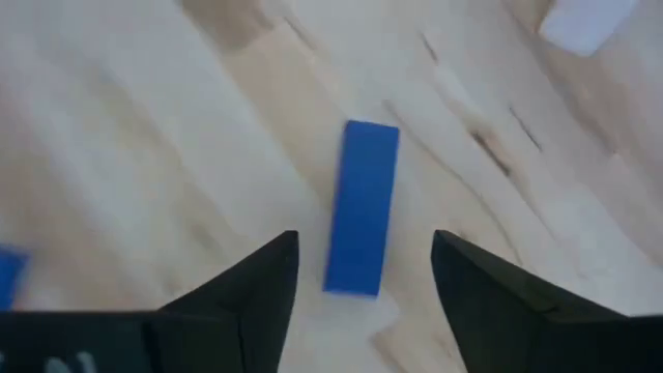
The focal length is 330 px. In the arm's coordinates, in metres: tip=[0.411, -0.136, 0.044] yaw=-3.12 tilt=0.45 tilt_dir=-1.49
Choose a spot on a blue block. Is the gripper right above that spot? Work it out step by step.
Blue block: pixel (365, 182)
Going straight down, the gripper lands at: (362, 238)
Gap right in the image ≈ 0.002 m
Gap up in the image ≈ 0.024 m
Image right, in the arm's axes = (cos(yaw), sin(yaw)) = (cos(-3.12), sin(-3.12)) = (-1.000, -0.022)
Image up, in the arm's axes = (-sin(yaw), cos(yaw)) = (0.022, -1.000)
Move = gap right × image right + gap up × image up = 0.002 × (-1.000, -0.022) + 0.024 × (0.022, -1.000) = (-0.001, -0.024) m
New position = tip + move = (0.411, -0.136) + (-0.001, -0.024) = (0.410, -0.160) m
Length of the move = √((-0.001)² + (-0.024)²) = 0.024 m
Lined up (within 0.02 m)? 0.024 ≥ 0.02, so no
